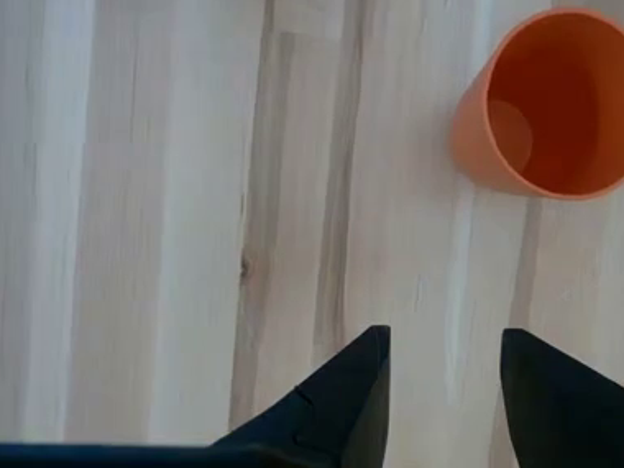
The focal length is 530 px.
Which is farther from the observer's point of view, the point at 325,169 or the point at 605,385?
the point at 325,169

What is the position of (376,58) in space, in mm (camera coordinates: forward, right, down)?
(309, 38, -101)

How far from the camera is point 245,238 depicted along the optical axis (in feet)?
1.02

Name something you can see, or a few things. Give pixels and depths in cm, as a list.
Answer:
- cup (559,104): 27.3 cm

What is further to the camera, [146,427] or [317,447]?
[146,427]

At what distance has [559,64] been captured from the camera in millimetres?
249

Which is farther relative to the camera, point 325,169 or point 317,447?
point 325,169

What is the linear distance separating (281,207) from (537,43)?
16.0cm

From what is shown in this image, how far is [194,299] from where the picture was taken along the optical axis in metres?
0.31

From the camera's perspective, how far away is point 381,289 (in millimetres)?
312

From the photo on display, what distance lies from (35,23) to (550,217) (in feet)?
1.01

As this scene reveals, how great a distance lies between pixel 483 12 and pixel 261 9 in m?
0.13

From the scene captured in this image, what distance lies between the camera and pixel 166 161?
12.22 inches

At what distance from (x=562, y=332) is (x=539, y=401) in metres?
0.27

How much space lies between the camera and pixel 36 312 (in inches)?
12.28

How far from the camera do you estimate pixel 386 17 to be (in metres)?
0.31

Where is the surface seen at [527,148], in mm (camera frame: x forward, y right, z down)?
(310, 131, -52)

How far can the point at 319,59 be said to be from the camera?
12.18 inches
